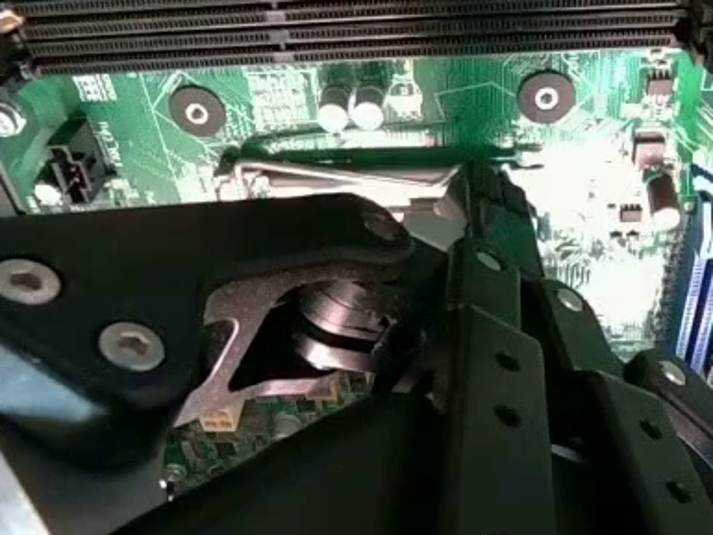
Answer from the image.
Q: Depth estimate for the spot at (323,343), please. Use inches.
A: About 4.5 in
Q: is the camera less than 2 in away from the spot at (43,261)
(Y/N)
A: N
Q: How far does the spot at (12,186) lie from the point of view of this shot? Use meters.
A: About 0.193 m
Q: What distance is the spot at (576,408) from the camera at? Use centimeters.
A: About 9.8 cm
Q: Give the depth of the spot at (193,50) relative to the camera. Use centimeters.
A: About 14.8 cm
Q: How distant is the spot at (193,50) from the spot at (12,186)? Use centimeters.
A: About 7.4 cm
